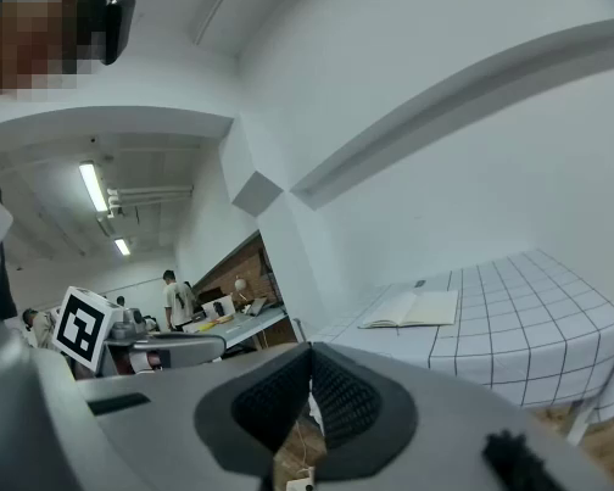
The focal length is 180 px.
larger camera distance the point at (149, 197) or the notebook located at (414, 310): The point at (149, 197).
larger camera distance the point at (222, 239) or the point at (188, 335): The point at (222, 239).
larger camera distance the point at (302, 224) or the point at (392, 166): The point at (302, 224).
